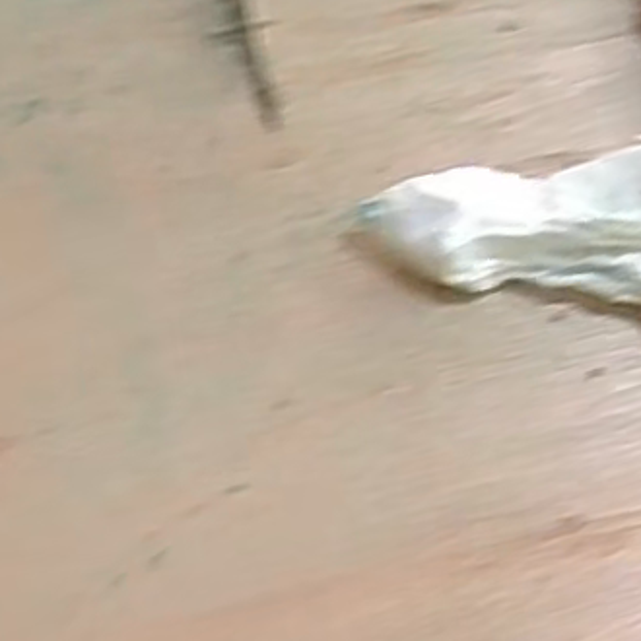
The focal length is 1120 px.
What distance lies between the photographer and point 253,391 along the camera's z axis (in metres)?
0.45

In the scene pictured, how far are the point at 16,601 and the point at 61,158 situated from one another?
203 mm

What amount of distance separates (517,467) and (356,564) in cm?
7.2

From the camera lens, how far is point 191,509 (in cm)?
42.9

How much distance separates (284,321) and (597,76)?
185mm

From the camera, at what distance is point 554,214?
450 mm

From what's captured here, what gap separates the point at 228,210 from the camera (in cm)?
49.7

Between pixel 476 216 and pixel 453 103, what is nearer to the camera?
pixel 476 216

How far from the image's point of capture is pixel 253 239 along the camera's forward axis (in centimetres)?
48.8

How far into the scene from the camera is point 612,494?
41.3cm

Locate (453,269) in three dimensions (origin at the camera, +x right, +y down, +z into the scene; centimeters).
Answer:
(5.4, -2.1, 45.0)

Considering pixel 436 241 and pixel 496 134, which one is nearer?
pixel 436 241

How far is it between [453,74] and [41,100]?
0.19 m

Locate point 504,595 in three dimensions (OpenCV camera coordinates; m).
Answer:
(0.066, 0.100, 0.397)

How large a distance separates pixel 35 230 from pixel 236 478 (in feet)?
0.50

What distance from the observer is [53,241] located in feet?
1.64

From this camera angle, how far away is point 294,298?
1.549 ft

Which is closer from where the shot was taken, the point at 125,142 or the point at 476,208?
the point at 476,208

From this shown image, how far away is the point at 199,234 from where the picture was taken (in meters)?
0.49

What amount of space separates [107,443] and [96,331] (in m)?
0.05

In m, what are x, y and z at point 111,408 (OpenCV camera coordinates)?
(-0.083, 0.036, 0.459)
